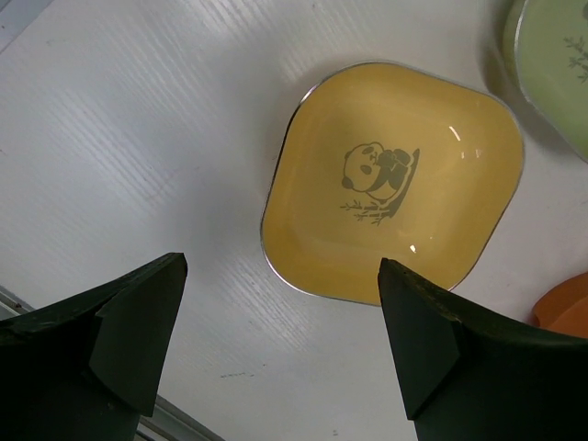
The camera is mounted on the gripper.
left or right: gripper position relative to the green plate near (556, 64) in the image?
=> Left.
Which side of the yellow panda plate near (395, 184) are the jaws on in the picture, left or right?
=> Left.
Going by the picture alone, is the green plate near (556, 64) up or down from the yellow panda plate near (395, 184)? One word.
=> Up.
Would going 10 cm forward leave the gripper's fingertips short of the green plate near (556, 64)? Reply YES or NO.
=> YES.
